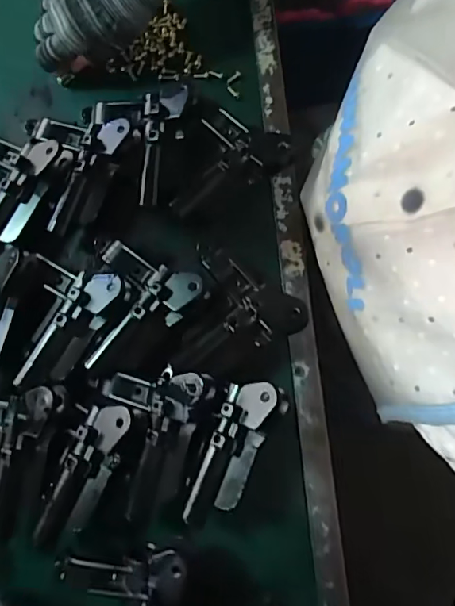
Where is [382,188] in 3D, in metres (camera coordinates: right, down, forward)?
(0.081, -0.067, 0.267)

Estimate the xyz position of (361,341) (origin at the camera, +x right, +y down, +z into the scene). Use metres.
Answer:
(0.076, 0.017, 0.310)

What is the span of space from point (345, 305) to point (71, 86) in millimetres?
275

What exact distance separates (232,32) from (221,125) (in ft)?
0.342

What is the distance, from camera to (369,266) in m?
0.281

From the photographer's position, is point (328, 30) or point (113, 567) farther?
point (328, 30)

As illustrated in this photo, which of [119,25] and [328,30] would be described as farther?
[328,30]

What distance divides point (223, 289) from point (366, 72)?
16.4 centimetres

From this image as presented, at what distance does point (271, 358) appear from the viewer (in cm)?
33.5

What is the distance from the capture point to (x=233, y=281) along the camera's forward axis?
33.7cm

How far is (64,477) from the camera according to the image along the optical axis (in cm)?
30.3

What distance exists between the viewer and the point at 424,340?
0.259 metres

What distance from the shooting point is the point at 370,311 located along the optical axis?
0.293 meters

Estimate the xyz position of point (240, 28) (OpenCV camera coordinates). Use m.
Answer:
(0.009, -0.237, 0.375)

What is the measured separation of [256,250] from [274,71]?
153 millimetres

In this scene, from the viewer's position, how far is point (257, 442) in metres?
0.325

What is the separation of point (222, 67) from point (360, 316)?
229 mm

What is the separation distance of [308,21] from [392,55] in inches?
17.57

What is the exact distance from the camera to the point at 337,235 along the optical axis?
0.989 ft

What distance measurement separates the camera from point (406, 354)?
0.271 meters
